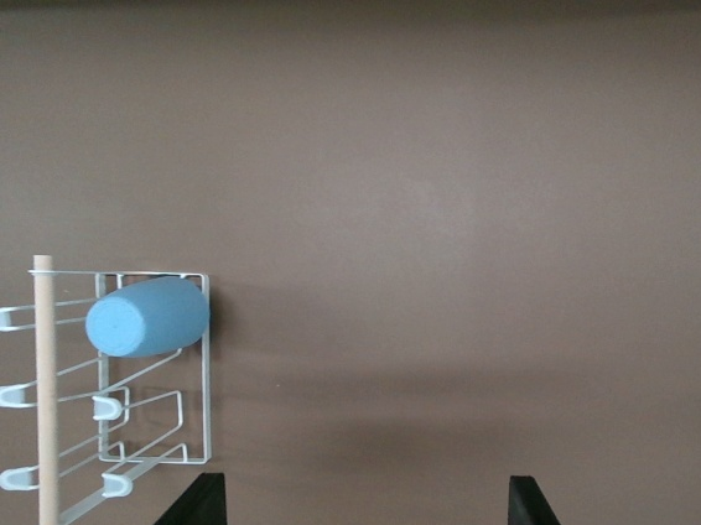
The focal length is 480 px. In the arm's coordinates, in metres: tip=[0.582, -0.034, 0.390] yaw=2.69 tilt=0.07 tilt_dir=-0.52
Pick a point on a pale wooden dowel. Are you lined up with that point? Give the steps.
Pale wooden dowel: at (42, 263)
Where the gripper would land: (414, 328)
Error right in the picture ≈ -0.305 m
Error up in the picture ≈ 0.080 m
Picture right, in the arm's axes = (cos(yaw), sin(yaw)) = (cos(2.69), sin(2.69)) = (-0.900, 0.436)
Picture up, in the arm's axes = (-sin(yaw), cos(yaw)) = (-0.436, -0.900)
Move = error right × picture right + error up × picture up = -0.305 × (-0.900, 0.436) + 0.080 × (-0.436, -0.900) = (0.240, -0.205) m
Goal = tip + move = (0.582, -0.034) + (0.240, -0.205) = (0.822, -0.239) m
Distance to move = √(0.240² + (-0.205)²) = 0.316 m
Lined up (within 0.02 m)? 0.316 ≥ 0.02, so no
